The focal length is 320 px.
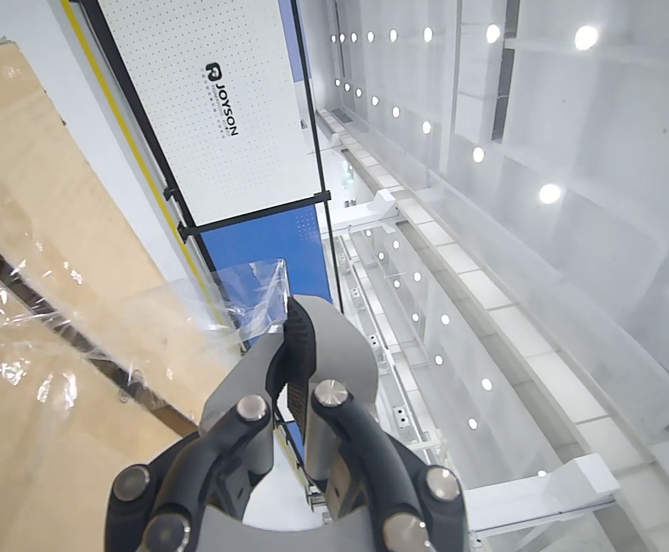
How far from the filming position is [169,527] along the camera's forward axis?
0.164 feet

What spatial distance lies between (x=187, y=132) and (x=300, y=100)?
30.14 inches

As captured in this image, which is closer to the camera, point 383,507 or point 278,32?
point 383,507

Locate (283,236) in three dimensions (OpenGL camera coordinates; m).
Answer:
(-0.435, 0.285, -2.684)

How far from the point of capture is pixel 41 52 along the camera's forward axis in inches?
50.96

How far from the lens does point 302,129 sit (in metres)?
2.239

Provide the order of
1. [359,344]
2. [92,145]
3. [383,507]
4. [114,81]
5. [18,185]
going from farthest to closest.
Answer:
[114,81]
[92,145]
[18,185]
[359,344]
[383,507]

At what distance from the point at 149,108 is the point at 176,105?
0.173 metres

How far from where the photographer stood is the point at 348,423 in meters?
0.073

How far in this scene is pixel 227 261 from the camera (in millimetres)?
2724

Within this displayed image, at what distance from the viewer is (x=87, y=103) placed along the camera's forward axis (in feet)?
5.180

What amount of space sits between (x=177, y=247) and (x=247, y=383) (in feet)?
8.204

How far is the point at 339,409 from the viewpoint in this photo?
76mm

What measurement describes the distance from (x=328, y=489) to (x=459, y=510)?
3.5cm

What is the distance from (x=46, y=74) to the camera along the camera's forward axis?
4.273 feet

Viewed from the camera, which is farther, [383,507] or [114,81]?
[114,81]

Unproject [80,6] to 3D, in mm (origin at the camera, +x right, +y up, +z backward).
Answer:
(-1378, 1491, -1649)

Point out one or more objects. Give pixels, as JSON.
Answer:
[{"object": "clear tape", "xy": [257, 284]}]
